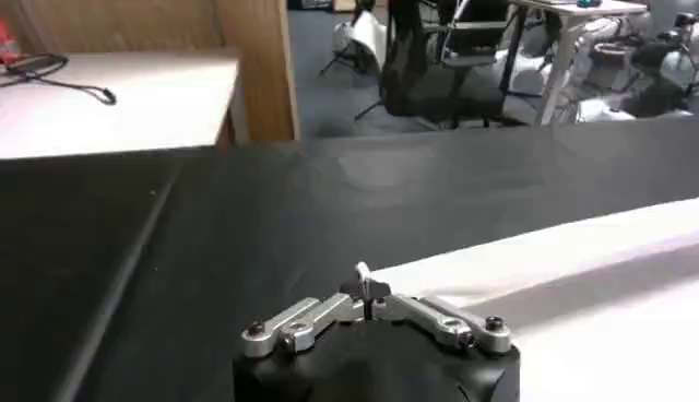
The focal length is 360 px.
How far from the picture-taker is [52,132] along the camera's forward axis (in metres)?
0.621

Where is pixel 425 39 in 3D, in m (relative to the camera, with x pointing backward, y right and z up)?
(-1.538, 0.336, 0.691)

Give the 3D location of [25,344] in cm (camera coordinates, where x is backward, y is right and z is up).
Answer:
(-28.9, -25.8, -11.5)

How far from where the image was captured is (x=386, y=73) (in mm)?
1818

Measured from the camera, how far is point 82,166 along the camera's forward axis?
505mm

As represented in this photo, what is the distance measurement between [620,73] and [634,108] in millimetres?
1045

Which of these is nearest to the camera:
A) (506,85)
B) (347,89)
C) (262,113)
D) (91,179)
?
(91,179)

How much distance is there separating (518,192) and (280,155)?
0.326 m

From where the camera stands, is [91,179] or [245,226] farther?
[91,179]

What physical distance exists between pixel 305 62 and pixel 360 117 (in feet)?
4.972

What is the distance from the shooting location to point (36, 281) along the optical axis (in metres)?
0.342

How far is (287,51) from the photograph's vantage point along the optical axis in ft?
3.060

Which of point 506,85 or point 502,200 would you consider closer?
point 502,200

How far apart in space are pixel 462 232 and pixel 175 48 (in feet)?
3.776

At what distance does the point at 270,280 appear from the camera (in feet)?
1.123

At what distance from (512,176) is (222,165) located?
1.300 feet

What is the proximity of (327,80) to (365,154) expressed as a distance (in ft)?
10.045

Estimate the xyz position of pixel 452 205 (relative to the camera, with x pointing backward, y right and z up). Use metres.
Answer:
(-0.429, 0.126, -0.005)

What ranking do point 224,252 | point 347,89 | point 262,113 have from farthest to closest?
1. point 347,89
2. point 262,113
3. point 224,252

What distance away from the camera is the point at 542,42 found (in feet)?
9.980

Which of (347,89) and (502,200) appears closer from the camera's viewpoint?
(502,200)

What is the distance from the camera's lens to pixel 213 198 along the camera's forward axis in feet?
1.464

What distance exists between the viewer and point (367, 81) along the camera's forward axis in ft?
11.004
